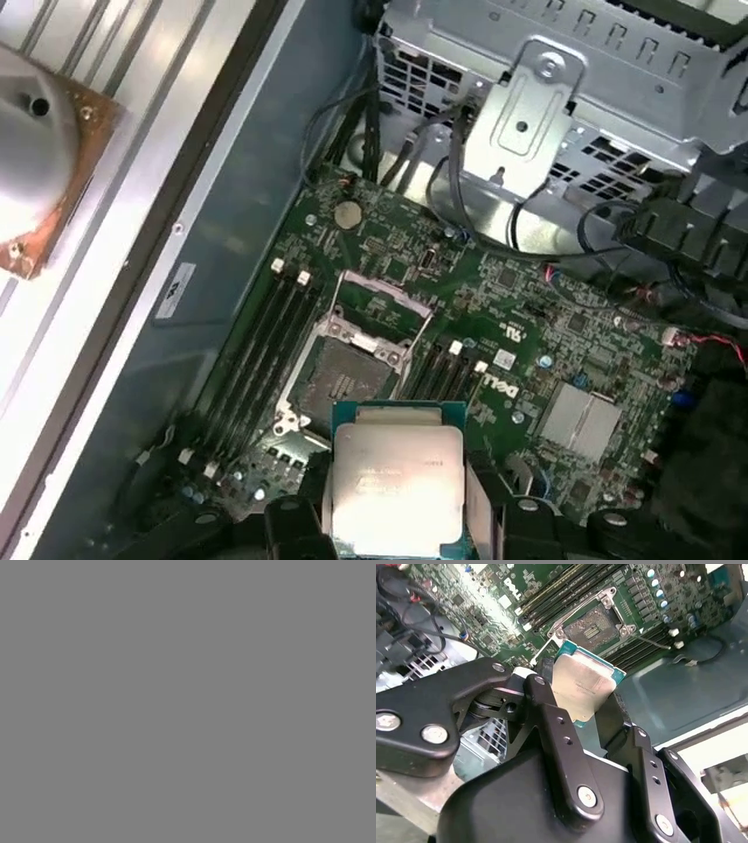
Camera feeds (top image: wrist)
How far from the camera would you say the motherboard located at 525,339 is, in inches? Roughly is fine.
The motherboard located at 525,339 sits about 13 in away.

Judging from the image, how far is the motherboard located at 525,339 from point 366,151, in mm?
Best guess: 181 mm.

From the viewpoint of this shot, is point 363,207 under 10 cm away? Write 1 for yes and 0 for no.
0

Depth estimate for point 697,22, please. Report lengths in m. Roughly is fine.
Depth: 0.25 m.

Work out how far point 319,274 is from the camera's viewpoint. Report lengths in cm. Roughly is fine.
34 cm, roughly.

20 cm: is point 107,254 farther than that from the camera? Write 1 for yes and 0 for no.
1

